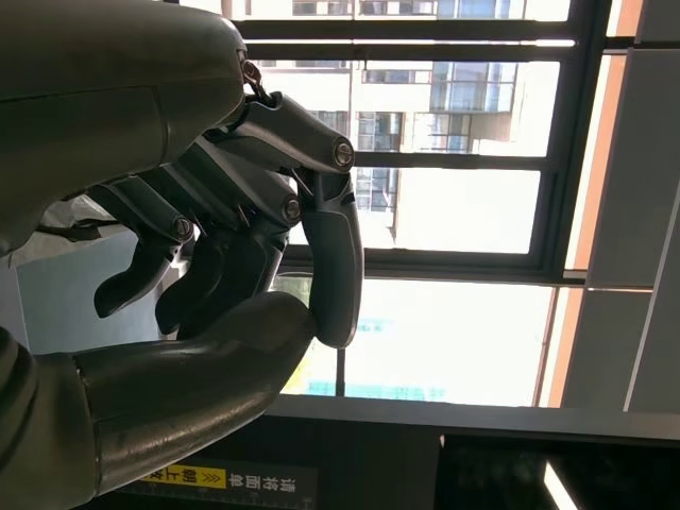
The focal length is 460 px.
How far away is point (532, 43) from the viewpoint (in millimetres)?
2472

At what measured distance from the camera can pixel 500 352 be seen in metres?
3.025

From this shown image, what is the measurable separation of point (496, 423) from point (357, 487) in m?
0.135

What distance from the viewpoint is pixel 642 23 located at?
2.355 m

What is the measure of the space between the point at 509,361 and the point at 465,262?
30.30 inches

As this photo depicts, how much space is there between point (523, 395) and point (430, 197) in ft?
4.850

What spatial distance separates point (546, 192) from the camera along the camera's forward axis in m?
2.680

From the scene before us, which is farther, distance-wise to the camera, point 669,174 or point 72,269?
point 669,174

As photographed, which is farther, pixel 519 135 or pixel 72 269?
pixel 519 135

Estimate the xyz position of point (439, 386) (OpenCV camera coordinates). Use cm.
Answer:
(65.8, 87.8, 311.4)

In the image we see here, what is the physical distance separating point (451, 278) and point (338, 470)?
242.7cm

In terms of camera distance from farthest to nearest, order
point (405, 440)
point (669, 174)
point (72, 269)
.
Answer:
point (669, 174) > point (72, 269) > point (405, 440)

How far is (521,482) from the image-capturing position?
0.407m

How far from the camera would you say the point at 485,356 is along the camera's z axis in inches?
119.67

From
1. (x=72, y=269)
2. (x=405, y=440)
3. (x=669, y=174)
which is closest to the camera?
(x=405, y=440)

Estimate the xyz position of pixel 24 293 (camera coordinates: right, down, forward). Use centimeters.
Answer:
(-33.1, 4.1, 45.5)

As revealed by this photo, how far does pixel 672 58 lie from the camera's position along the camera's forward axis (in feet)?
7.817

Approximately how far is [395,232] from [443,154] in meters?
0.522

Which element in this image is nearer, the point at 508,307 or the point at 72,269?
the point at 72,269

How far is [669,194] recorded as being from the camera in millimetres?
2512

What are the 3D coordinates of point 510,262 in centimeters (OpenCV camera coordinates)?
(100.0, 4.7, 278.3)

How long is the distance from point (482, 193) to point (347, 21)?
1.220 meters

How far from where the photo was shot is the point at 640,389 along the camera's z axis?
2555mm
